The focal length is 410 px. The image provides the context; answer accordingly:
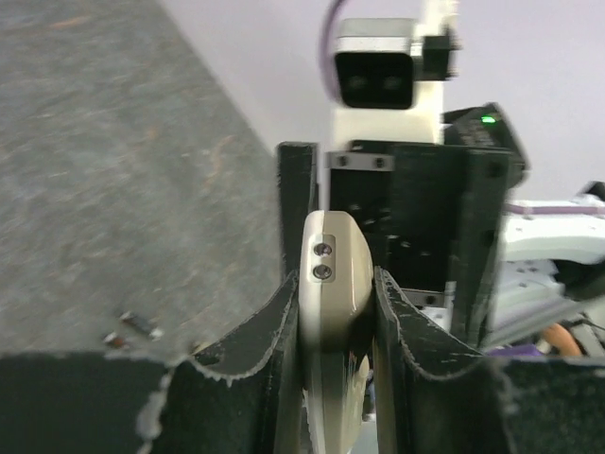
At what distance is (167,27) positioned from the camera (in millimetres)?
773

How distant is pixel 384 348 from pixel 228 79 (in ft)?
2.708

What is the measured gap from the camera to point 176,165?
0.590 meters

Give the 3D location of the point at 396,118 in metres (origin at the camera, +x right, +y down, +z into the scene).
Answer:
(0.052, -0.059, 0.219)

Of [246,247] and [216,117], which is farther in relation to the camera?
[216,117]

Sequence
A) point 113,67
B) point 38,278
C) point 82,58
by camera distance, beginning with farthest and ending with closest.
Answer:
point 113,67
point 82,58
point 38,278

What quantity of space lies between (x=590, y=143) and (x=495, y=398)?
0.812 meters

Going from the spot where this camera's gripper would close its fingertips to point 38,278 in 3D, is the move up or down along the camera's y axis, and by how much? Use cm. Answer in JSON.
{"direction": "down", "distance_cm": 2.5}

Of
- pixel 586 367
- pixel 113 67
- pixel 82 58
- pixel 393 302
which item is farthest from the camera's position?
pixel 113 67

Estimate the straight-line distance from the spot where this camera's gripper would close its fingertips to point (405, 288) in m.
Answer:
0.096

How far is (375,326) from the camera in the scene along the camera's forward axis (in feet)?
0.381

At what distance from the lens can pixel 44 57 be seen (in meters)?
0.513

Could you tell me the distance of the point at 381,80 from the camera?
0.203m

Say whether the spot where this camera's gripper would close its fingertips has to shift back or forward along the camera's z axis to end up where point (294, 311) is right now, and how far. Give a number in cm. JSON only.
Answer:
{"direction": "back", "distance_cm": 4.1}

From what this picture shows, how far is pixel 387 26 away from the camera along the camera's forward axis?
0.625 feet

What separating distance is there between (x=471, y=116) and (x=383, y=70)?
0.366 feet

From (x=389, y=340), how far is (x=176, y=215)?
1.605ft

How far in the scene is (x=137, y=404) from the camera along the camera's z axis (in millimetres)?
34

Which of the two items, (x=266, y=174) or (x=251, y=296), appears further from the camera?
(x=266, y=174)

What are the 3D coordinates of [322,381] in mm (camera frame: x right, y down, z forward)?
(6, 44, 116)

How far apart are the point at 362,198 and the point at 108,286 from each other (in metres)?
0.300

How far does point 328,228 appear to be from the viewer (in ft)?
0.403

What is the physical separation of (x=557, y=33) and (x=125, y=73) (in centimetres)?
67.9

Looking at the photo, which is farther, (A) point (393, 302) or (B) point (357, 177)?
(B) point (357, 177)

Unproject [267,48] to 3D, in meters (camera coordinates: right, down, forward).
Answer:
(-0.065, -0.343, 0.793)

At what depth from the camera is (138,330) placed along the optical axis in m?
0.417

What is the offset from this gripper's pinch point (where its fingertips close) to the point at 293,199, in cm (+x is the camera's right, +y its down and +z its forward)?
(-1.8, -3.4, 5.9)
